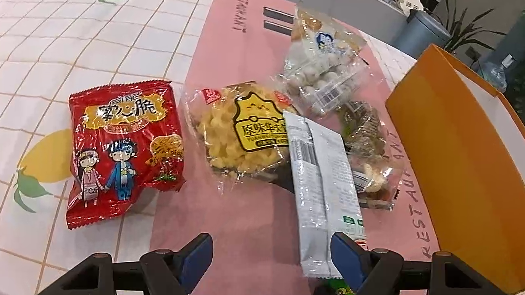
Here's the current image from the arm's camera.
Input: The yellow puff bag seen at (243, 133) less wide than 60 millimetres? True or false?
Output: False.
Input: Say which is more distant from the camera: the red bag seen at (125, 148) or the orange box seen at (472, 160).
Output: The orange box.
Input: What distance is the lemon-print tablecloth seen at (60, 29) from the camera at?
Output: About 234 millimetres.
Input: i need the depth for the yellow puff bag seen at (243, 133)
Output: About 202 millimetres.
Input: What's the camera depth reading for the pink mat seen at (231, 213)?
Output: About 196 millimetres.
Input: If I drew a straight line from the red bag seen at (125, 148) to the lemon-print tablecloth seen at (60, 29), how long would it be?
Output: About 224 millimetres.
